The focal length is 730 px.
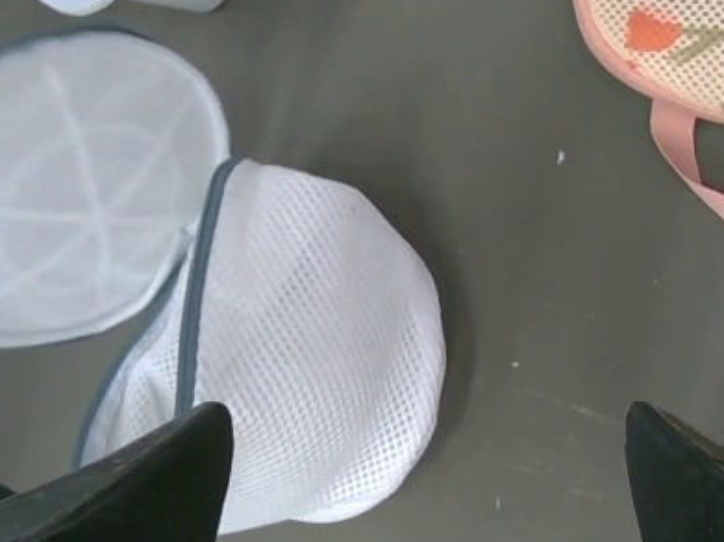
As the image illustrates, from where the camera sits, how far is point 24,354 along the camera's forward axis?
0.520 metres

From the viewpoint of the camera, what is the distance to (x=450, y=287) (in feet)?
1.254

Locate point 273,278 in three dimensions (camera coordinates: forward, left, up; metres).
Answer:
(0.322, 0.038, -0.004)

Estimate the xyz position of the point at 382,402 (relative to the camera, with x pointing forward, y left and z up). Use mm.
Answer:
(335, -10, -61)

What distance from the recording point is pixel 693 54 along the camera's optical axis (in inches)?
11.52

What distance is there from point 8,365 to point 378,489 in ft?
1.022

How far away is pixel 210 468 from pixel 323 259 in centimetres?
19.6

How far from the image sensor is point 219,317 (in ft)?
1.047

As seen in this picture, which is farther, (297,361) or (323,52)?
(323,52)

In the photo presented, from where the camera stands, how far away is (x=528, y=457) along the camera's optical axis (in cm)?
35.6

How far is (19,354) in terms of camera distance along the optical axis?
0.522m

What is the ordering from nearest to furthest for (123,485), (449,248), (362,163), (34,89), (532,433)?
(123,485), (34,89), (532,433), (449,248), (362,163)

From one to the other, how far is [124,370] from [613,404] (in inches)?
9.40

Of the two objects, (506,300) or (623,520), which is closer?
(623,520)

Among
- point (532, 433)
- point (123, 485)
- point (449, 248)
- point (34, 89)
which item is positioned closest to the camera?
point (123, 485)

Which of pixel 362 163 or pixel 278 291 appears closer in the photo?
pixel 278 291

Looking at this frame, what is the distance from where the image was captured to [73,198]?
336 mm

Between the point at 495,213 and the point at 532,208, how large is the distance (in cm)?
2.0

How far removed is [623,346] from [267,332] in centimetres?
16.8

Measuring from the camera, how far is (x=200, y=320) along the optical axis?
1.049 feet

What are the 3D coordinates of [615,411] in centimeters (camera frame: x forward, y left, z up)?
(33.8, -12.3, -6.8)

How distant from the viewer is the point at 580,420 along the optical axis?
345 mm

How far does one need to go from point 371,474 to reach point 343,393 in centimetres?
4.8
